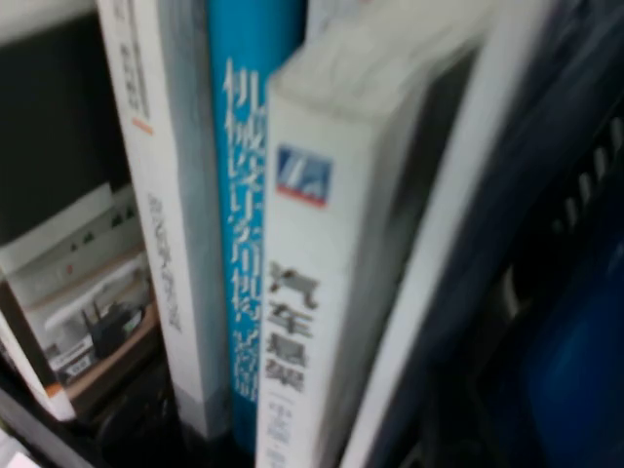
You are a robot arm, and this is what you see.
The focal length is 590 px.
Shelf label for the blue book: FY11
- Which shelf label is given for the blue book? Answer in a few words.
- FY11
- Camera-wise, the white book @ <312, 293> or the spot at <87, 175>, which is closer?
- the white book @ <312, 293>
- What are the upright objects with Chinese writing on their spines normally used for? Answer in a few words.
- Reading and looking up information
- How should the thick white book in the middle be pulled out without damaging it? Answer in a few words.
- Grip both sides of the spine and pull gently
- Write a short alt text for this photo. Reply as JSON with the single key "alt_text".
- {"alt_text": "Blurry close-up of several upright books, including a thick white one and a blue one with Chinese characters on their spines."}
